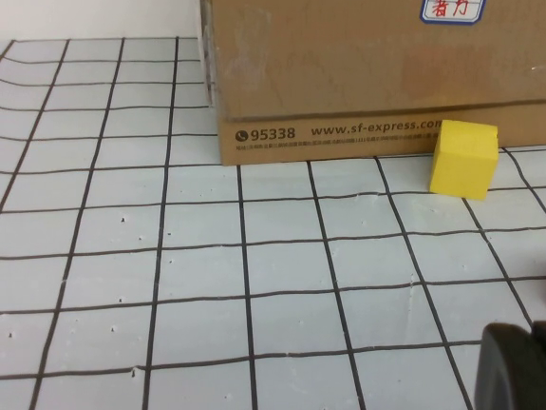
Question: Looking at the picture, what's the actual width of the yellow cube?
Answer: 3.7cm

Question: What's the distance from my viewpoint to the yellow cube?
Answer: 35.7cm

